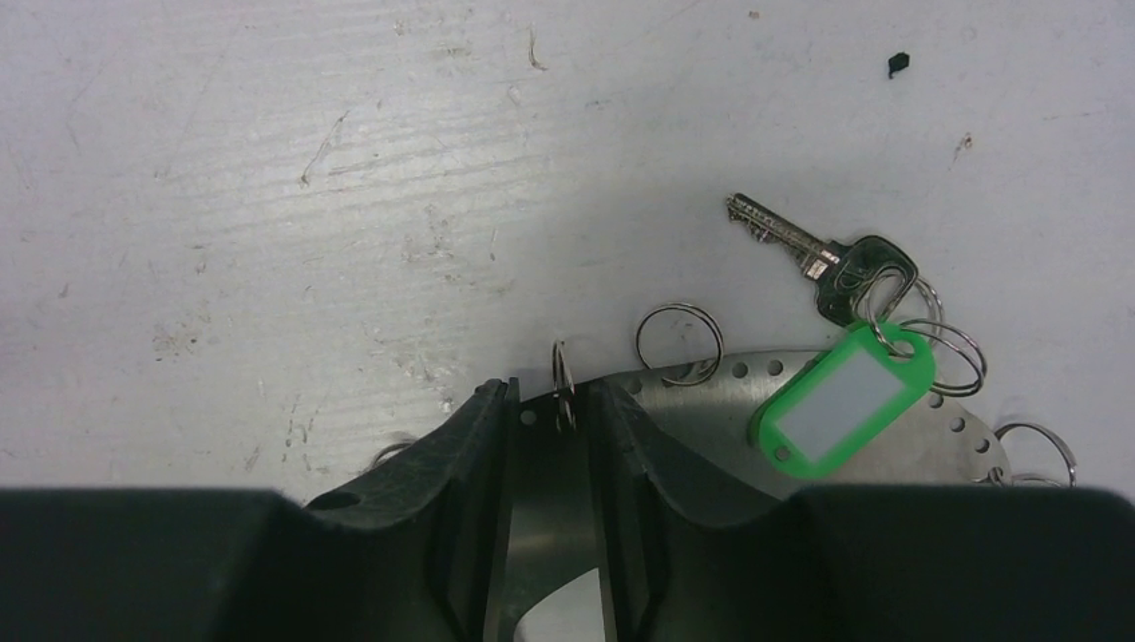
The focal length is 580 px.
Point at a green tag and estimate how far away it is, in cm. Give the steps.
Pixel: (849, 395)
Edge pixels: (771, 460), (918, 336)
Size in the image = √((918 - 771)² + (460 - 336)²) = 192 px
Physical size ≈ 4.9 cm
Distance from the camera = focal length × physical size / size in the image = 580 × 4.9 / 192 = 14.8 cm
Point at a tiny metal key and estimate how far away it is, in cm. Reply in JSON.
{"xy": [841, 266], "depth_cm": 15.0}
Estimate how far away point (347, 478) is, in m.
0.16
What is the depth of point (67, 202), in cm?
14.7
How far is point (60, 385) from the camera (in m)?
0.15
